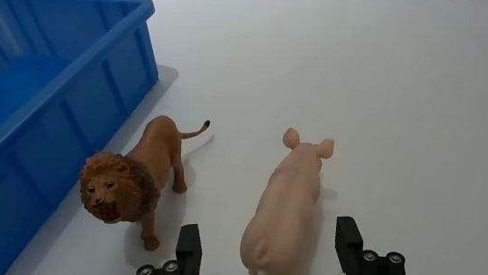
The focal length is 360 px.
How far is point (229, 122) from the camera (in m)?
0.29
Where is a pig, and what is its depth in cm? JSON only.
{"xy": [272, 249], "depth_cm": 16.4}
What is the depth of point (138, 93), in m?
0.30
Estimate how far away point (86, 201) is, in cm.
16.0
